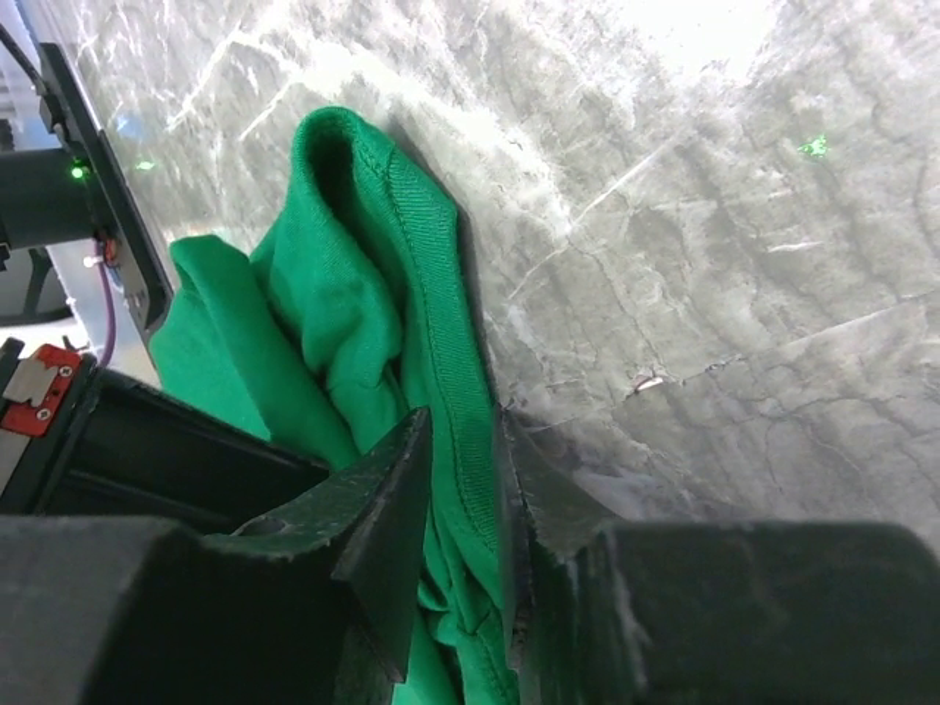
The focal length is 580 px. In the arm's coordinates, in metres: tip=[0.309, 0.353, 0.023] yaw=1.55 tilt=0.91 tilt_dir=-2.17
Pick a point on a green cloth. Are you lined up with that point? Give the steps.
Green cloth: pixel (309, 341)
Spot straight below the gripper: (471, 416)
Offset right in the picture ≈ -0.060 m
Offset up in the picture ≈ 0.006 m
Picture right, in the arm's axes = (cos(yaw), sin(yaw)) = (cos(1.55), sin(1.55)) = (0.021, 1.000)
Picture up, in the arm's axes = (-sin(yaw), cos(yaw)) = (-1.000, 0.021)
Move = offset right × picture right + offset up × picture up = -0.060 × (0.021, 1.000) + 0.006 × (-1.000, 0.021) = (-0.007, -0.060) m
Goal = tip + move = (0.309, 0.353) + (-0.007, -0.060) = (0.302, 0.293) m
Distance to move = √((-0.007)² + (-0.060)²) = 0.060 m
Lined up (within 0.02 m)? 0.060 ≥ 0.02, so no
